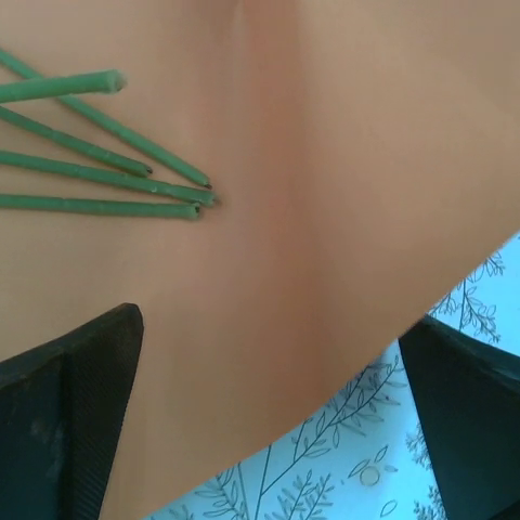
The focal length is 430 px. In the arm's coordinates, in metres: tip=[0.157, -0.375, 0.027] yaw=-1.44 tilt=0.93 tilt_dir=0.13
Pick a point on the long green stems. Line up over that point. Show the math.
Long green stems: pixel (64, 167)
Spot straight below the gripper: (268, 312)
Gap right in the image ≈ -0.078 m
Gap up in the image ≈ 0.056 m
Image right, in the arm's axes = (cos(yaw), sin(yaw)) = (cos(-1.44), sin(-1.44)) = (0.130, -0.991)
Image up, in the arm's axes = (-sin(yaw), cos(yaw)) = (0.991, 0.130)
Move = gap right × image right + gap up × image up = -0.078 × (0.130, -0.991) + 0.056 × (0.991, 0.130) = (0.045, 0.085) m
Goal = tip + move = (0.157, -0.375) + (0.045, 0.085) = (0.202, -0.290) m
Length of the move = √(0.045² + 0.085²) = 0.096 m
Already lined up (within 0.02 m)? 0.096 ≥ 0.02, so no
